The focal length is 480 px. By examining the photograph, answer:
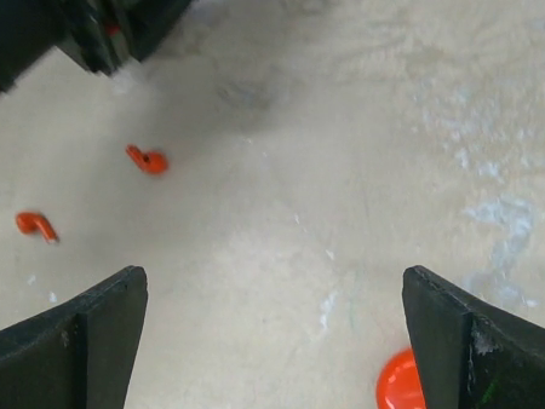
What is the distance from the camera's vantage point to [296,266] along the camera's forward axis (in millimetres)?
262

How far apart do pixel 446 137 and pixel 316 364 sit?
0.137 meters

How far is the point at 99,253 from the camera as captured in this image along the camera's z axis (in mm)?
307

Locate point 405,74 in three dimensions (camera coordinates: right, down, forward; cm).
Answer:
(7.0, -6.8, 25.2)

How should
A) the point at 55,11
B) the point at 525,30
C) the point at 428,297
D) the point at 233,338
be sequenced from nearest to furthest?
the point at 428,297 < the point at 55,11 < the point at 525,30 < the point at 233,338

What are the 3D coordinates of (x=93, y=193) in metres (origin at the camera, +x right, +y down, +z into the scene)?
(-0.117, -0.007, 0.313)

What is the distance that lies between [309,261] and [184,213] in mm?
83

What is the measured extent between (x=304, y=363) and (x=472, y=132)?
0.490 feet

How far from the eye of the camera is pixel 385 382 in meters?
0.224

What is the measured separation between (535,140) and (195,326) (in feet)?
0.681

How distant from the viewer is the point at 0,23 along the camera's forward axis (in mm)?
202

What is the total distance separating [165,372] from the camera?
0.930ft

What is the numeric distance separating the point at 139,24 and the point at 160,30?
14 mm

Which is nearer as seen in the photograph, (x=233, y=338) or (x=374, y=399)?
(x=374, y=399)

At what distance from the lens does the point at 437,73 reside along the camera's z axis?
247 mm

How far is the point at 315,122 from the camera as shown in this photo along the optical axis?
0.874 feet

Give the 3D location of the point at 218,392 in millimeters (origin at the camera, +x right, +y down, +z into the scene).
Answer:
(-31, 109, 271)

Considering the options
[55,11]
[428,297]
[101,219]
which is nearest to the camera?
[428,297]

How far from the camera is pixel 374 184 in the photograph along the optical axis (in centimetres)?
25.2

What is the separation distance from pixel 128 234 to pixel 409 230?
17.1 cm

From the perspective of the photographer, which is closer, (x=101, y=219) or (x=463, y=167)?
(x=463, y=167)

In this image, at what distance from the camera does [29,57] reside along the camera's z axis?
0.221 meters
